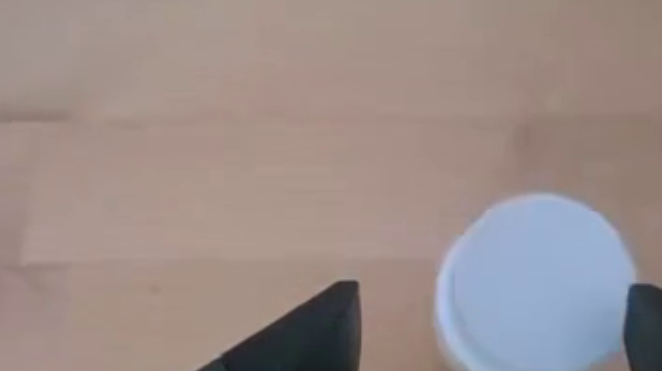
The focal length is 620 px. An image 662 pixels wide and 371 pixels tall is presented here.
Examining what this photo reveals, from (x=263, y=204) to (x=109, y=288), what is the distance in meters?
0.054

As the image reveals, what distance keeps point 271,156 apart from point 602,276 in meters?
0.121

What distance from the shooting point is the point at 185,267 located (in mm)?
199

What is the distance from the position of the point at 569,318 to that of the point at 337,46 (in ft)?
0.445

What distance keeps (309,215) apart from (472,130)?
0.196ft

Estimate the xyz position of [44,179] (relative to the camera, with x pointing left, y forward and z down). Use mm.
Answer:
(92, 219, -1)

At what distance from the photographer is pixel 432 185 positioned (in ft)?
0.632

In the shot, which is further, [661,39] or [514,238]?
[661,39]

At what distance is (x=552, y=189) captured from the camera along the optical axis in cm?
18.5

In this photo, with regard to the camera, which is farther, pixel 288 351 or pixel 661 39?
pixel 661 39

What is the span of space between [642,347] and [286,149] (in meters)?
0.139

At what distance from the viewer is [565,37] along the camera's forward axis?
0.202 meters

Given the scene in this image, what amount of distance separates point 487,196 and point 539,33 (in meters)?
0.063

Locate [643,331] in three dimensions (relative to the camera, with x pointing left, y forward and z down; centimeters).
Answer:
(-4.9, 8.8, 2.3)

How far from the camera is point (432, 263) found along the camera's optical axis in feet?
0.604

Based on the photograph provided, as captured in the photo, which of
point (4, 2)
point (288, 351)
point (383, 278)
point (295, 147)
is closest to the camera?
point (288, 351)

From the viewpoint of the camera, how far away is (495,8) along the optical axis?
0.211 metres

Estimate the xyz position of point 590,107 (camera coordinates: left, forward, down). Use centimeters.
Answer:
(-8.6, 19.1, -2.6)

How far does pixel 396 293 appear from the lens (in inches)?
7.21

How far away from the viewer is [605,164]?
0.184 meters

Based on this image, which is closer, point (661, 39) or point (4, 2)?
point (661, 39)

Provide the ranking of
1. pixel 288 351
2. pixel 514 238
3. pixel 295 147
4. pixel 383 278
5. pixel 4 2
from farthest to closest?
pixel 4 2 > pixel 295 147 > pixel 383 278 > pixel 514 238 > pixel 288 351

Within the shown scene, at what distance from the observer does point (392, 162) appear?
0.198m
